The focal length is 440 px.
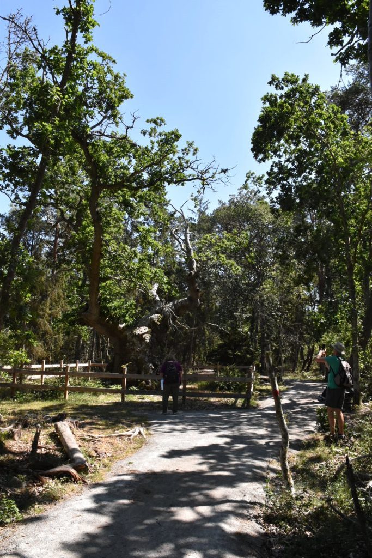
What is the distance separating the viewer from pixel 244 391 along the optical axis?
778 inches

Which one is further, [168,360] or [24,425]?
[168,360]

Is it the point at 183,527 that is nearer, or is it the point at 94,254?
the point at 183,527

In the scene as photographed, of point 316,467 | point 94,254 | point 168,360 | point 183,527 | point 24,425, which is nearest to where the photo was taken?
point 183,527

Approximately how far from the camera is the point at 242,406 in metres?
15.4

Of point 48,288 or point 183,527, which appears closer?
point 183,527

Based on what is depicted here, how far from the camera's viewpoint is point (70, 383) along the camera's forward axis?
2036cm

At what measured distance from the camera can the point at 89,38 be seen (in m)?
11.6

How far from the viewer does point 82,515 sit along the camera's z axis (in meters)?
5.10

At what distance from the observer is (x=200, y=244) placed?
2202 cm

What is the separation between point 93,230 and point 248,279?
10.9 metres

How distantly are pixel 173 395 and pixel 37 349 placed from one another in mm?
14969

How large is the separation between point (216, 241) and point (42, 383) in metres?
10.4

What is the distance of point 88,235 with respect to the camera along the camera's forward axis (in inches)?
758

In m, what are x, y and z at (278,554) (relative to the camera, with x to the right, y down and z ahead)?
(0.93, 2.79, 4.44)

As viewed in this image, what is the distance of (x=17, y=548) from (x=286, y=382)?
25462 mm

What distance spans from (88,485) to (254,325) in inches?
852

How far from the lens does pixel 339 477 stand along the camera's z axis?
642 centimetres

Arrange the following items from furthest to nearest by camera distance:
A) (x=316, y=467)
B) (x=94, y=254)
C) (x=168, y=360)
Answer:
1. (x=94, y=254)
2. (x=168, y=360)
3. (x=316, y=467)

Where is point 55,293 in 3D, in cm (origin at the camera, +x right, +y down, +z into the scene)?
(-766, 88, 2562)

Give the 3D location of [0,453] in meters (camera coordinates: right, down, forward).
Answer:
(-3.14, 2.95, 7.39)

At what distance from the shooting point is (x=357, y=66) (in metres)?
19.0

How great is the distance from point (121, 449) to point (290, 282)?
19.9 meters
